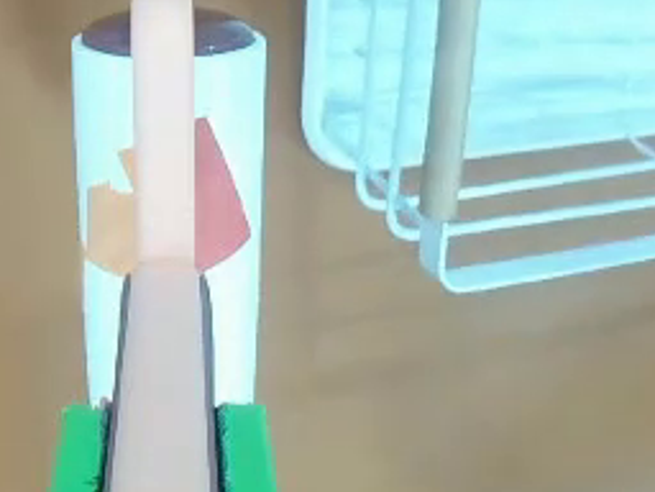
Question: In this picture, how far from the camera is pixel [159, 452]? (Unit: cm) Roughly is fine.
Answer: roughly 12 centimetres

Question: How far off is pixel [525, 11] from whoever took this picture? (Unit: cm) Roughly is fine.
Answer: roughly 49 centimetres

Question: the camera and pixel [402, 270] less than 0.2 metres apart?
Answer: no

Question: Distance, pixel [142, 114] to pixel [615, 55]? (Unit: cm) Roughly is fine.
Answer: roughly 43 centimetres

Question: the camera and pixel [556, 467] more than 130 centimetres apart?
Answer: no

